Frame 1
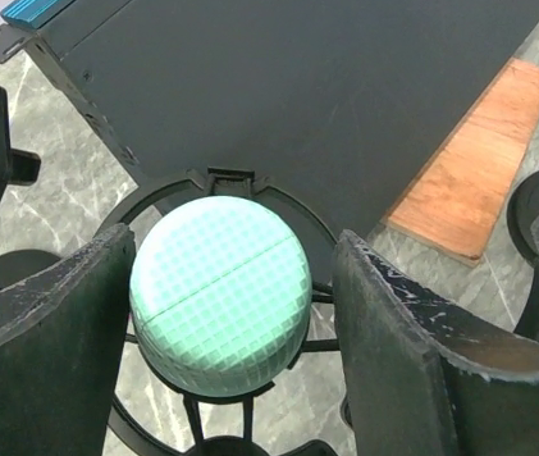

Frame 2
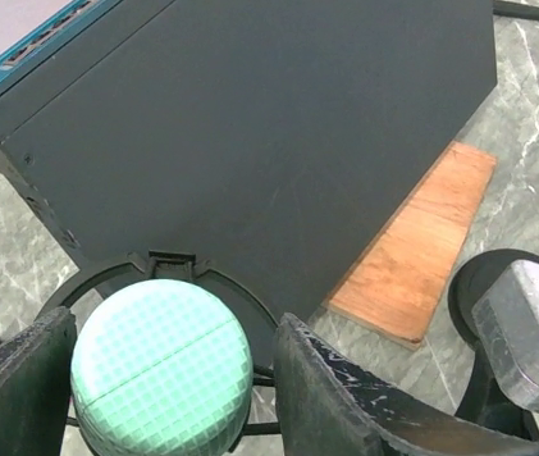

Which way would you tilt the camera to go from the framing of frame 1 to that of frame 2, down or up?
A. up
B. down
A. up
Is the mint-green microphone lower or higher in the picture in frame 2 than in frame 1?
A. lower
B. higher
A. lower
